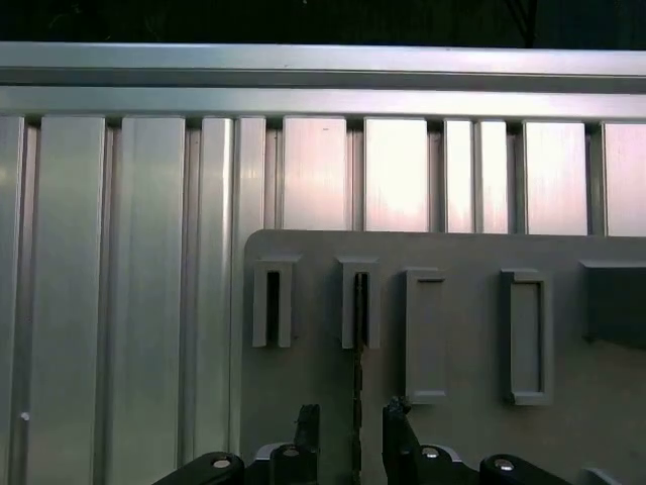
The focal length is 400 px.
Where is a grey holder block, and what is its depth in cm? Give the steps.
Pixel: (526, 302)
Edges: (527, 270), (527, 405)
Apparent span = 405 - 270 = 135 px
Physical span: about 5.9 cm
Distance from the camera = focal length * physical span / apparent span = 400 * 5.9 / 135 = 17.5 cm
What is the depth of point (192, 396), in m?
0.189
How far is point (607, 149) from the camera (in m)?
0.198
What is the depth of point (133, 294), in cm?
19.0
